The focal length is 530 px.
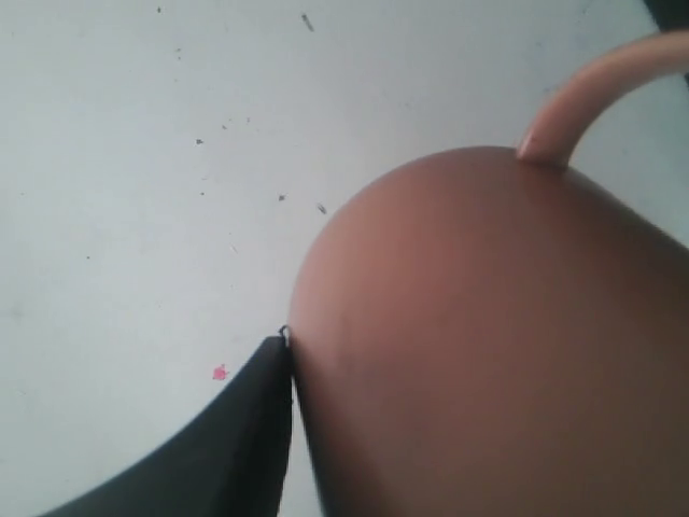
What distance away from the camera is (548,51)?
220 millimetres

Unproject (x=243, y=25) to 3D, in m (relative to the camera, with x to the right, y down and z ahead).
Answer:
(-0.037, -0.079, 0.201)

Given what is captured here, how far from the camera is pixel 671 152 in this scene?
9.22 inches

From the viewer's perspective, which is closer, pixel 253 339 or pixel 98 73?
pixel 98 73

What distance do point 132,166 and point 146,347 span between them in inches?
2.89

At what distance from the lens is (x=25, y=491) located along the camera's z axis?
0.222 metres

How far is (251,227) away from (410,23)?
0.103m

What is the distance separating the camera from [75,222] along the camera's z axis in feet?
0.673

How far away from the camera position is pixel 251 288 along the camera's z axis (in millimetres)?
219

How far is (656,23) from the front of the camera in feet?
0.735

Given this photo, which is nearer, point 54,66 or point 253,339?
point 54,66

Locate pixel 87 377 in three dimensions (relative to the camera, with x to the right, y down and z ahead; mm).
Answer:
(-103, 58, 217)

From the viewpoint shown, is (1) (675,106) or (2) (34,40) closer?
(2) (34,40)

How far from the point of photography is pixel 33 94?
0.195 meters

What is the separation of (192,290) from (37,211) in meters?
0.064

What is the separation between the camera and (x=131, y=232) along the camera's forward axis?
0.685 ft

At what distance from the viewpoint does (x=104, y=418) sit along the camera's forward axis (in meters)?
0.221

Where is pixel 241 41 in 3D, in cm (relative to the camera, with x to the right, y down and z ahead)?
(-3.8, -7.3, 20.2)

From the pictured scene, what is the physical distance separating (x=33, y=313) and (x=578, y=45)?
0.244 meters

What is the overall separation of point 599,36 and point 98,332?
0.237 meters

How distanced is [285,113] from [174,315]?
9.3cm
